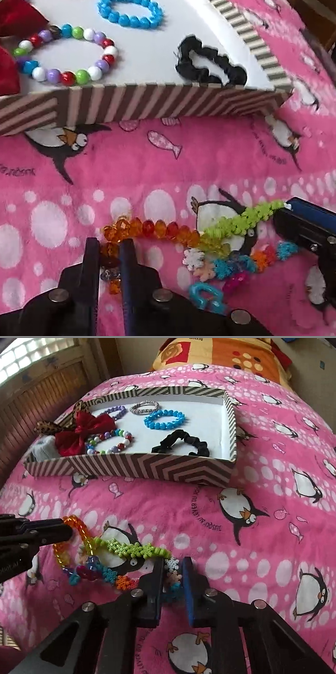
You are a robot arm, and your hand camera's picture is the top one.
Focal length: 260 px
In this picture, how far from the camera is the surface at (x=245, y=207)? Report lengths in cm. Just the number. 16.8
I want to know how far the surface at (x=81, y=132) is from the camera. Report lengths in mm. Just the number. 142
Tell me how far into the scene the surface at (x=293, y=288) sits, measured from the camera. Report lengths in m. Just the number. 0.160
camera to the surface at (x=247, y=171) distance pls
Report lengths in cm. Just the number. 18.1
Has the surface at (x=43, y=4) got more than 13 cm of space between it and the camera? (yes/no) yes
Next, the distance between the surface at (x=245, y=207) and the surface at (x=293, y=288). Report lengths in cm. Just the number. 7.5
